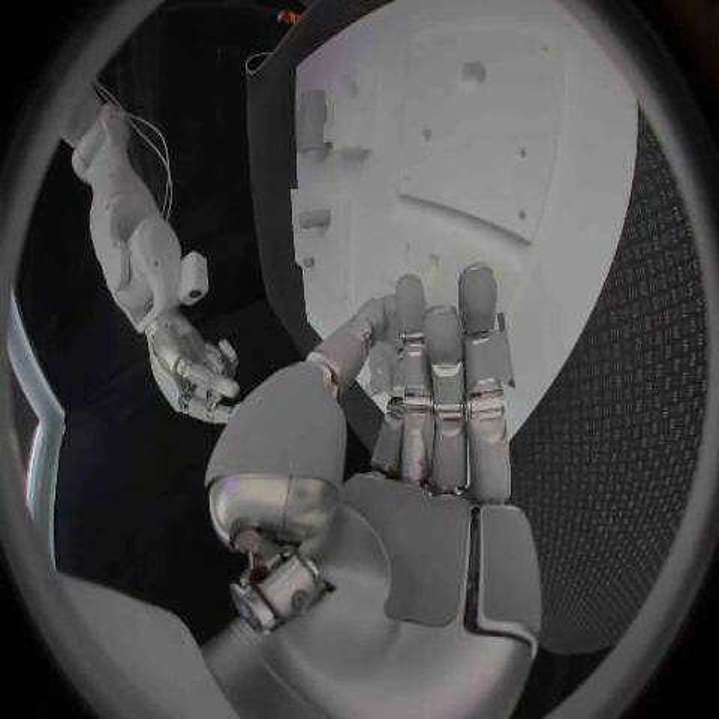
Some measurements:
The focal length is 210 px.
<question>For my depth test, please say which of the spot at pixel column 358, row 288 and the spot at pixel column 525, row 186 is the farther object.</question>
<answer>The spot at pixel column 358, row 288</answer>
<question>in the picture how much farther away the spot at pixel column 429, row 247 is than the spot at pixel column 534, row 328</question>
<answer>About 1.7 in</answer>
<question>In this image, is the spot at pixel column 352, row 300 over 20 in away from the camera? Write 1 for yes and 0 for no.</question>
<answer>0</answer>
